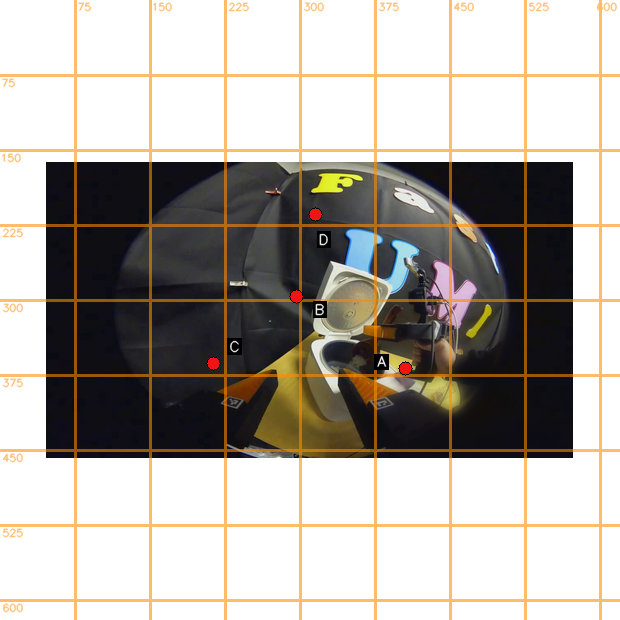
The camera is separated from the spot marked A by 54.0 cm.
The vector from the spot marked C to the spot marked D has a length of 102.7 cm.
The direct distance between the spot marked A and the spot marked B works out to 78.2 cm.
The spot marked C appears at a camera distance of 52.5 cm.
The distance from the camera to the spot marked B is 72.7 cm.
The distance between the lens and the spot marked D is 47.7 cm.
